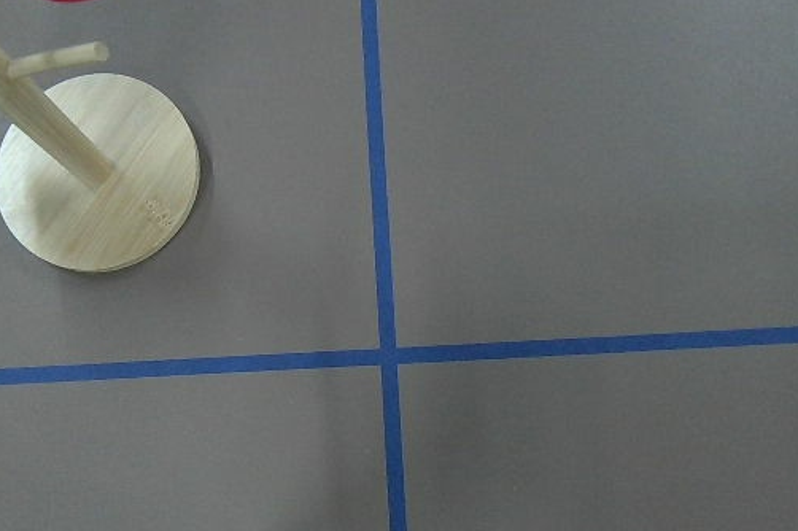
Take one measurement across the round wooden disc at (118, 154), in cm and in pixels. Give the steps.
Real size ≈ 12.6 cm
Edges: (26, 247), (171, 102)
Apparent size = √((171 − 26)² + (247 − 102)²) = 205 px
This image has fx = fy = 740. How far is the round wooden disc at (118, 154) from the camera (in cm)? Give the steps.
Depth = focal length × real size ÷ apparent size = 740 × 12.6 ÷ 205 = 45.5 cm
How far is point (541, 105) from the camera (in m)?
0.466
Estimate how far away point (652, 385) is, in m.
0.439
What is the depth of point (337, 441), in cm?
44.0
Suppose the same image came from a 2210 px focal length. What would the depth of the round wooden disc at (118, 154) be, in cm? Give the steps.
Depth = focal length × real size ÷ apparent size = 2210 × 12.6 ÷ 205 = 135.8 cm
